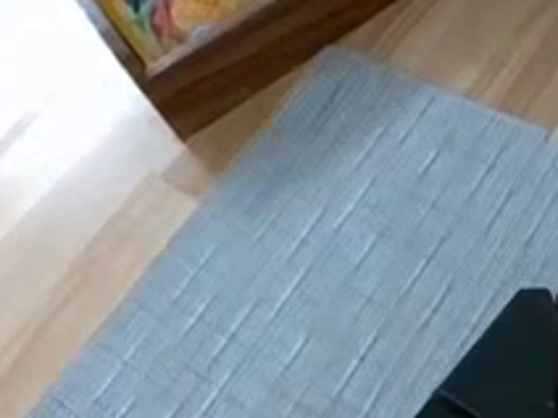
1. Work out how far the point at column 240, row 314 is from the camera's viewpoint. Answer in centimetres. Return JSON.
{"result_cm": 41.5}
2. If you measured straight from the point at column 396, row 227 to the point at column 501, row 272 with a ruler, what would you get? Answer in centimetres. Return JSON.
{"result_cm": 5.7}
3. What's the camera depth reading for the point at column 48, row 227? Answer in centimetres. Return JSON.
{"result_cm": 48.4}
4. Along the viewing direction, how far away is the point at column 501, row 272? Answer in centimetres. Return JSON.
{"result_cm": 37.6}
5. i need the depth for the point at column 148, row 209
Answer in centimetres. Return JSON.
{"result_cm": 46.7}
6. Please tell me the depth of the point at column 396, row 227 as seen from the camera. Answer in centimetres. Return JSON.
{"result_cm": 40.8}
